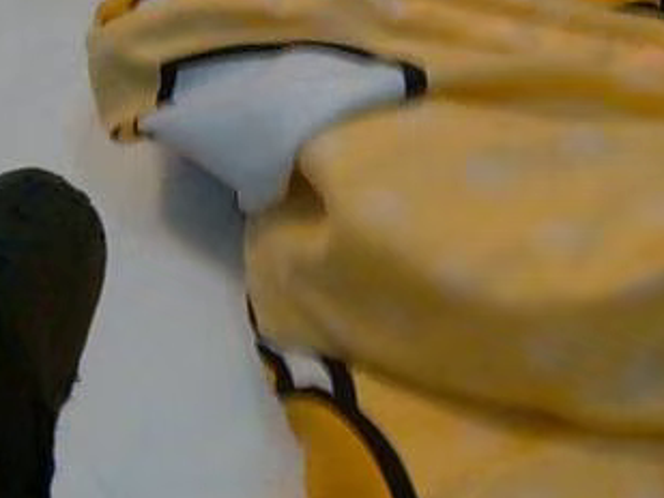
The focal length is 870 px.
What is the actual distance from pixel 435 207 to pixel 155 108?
0.128 metres

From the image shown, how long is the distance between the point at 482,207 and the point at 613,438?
0.063 metres

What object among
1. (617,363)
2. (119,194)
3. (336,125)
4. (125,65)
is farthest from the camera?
(119,194)

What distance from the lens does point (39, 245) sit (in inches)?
3.41

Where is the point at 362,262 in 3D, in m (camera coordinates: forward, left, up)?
(0.228, -0.008, -0.003)

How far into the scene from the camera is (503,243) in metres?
0.210

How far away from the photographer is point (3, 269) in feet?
0.257

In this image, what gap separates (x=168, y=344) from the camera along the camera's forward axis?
313 millimetres

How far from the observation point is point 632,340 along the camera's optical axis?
0.646 feet

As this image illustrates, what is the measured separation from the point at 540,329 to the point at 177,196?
0.202 m

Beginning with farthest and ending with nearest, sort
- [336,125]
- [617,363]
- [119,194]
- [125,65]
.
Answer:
1. [119,194]
2. [125,65]
3. [336,125]
4. [617,363]

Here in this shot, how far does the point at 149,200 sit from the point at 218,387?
0.105 metres

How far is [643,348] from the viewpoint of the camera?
197 millimetres

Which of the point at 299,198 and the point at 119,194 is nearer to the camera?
the point at 299,198

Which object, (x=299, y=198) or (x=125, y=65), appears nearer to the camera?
(x=299, y=198)

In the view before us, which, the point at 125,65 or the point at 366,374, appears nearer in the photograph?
the point at 366,374

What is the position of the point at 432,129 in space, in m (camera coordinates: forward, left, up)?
(0.232, -0.027, 0.032)

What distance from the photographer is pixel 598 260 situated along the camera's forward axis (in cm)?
20.0

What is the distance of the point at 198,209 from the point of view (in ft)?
1.172

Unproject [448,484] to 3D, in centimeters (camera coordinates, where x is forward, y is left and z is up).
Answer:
(21.9, -2.8, -5.6)

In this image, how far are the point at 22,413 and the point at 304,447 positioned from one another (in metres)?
0.184

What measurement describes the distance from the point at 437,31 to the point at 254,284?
102 millimetres

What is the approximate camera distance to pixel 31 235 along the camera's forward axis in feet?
0.284
